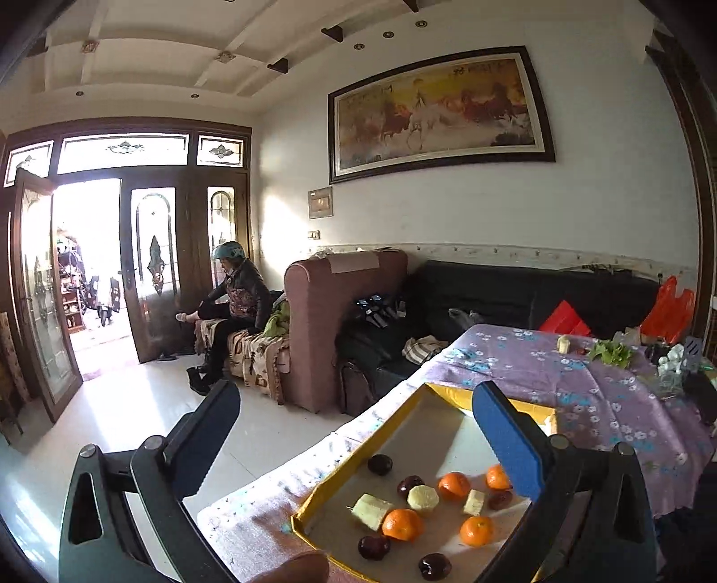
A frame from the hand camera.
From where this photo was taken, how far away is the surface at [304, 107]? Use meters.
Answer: 2.41 m.
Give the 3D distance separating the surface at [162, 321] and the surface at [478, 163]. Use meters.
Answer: 3.19 m.
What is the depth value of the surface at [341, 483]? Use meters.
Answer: 0.26 m.
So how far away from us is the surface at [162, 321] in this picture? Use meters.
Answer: 2.37 m.
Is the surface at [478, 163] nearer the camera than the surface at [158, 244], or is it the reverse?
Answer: The surface at [478, 163].
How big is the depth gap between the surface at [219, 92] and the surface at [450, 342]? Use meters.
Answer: 0.63 m.
